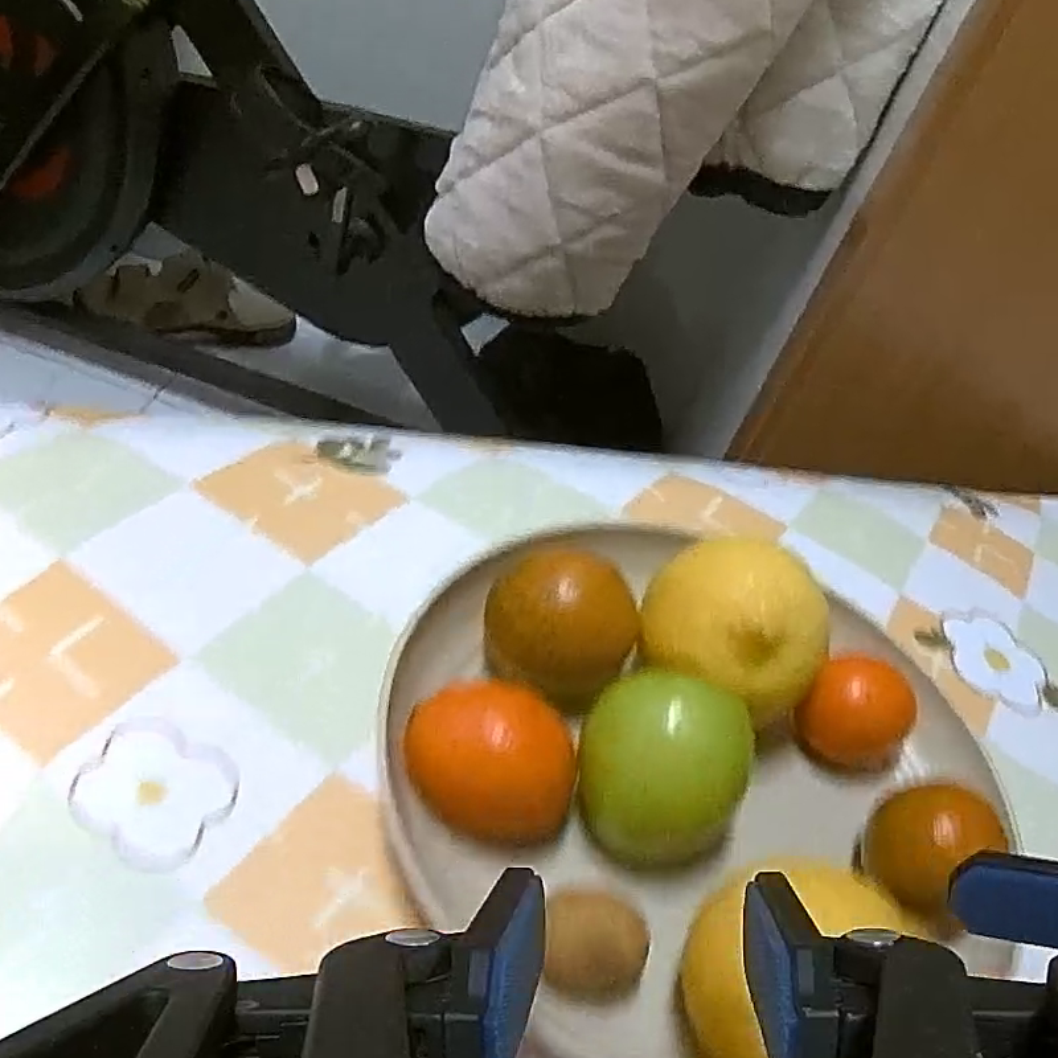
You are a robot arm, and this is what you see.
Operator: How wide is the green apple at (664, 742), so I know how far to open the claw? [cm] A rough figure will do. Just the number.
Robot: 4
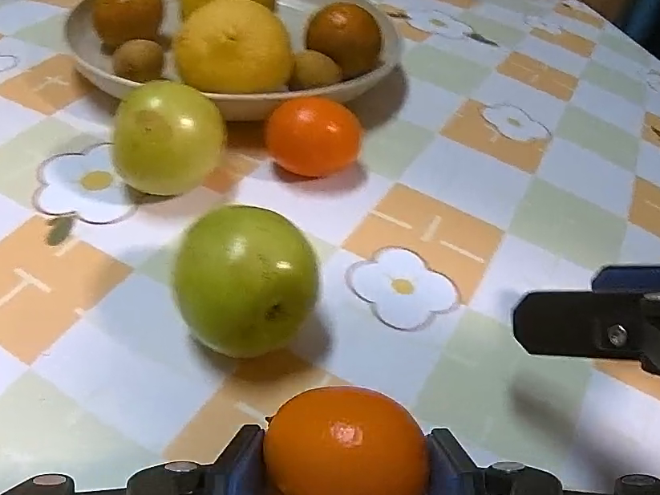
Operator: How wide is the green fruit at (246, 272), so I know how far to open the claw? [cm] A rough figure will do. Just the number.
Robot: 4
